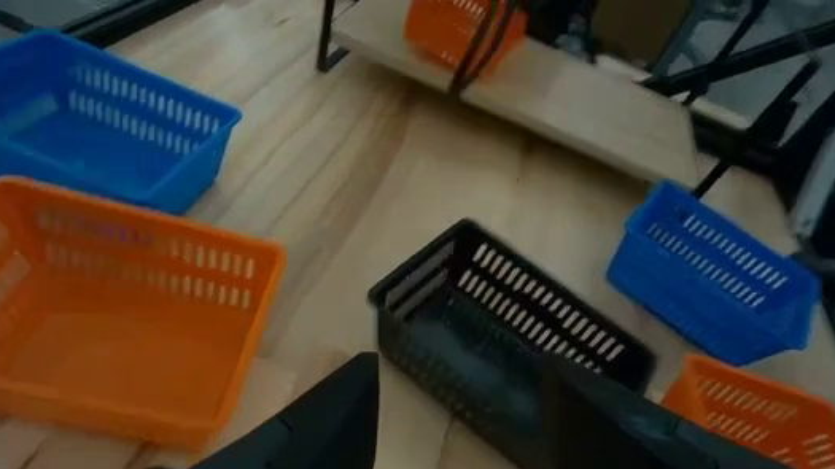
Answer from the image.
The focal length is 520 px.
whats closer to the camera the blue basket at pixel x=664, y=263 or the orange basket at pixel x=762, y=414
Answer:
orange basket
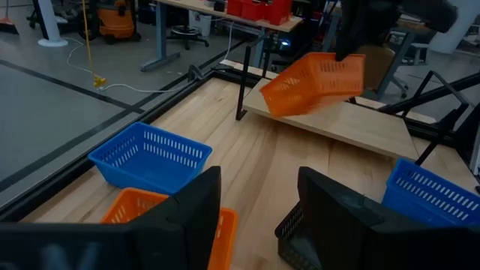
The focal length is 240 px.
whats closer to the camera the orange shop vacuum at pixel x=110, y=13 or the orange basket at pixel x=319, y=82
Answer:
orange basket
